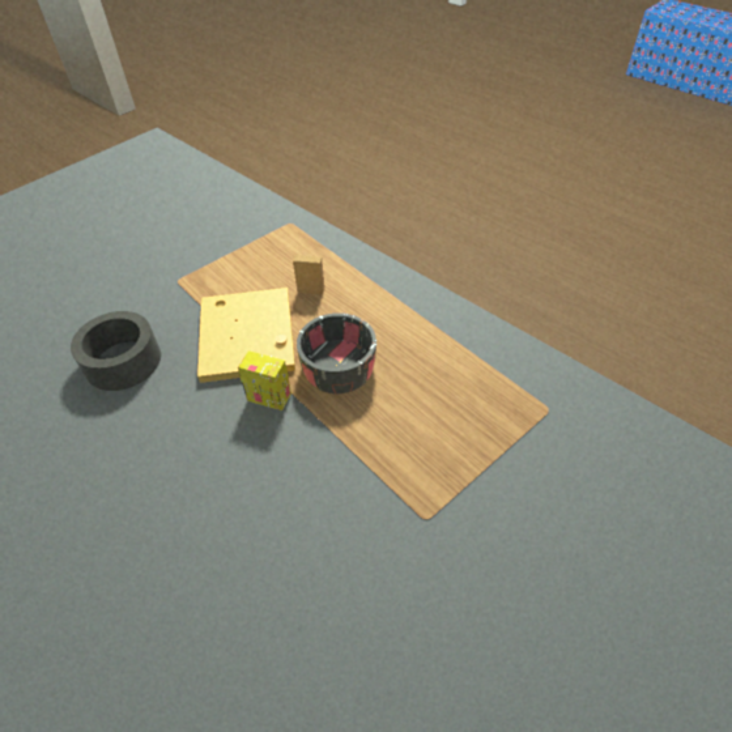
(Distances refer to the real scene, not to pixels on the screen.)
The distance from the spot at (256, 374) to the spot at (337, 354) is 13.3 centimetres.
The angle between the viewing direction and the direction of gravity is 41 degrees.
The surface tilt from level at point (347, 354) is 0 degrees.
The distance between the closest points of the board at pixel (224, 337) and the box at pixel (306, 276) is 1.4 centimetres.
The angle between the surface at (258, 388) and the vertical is 0 degrees.
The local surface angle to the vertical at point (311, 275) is 0 degrees.
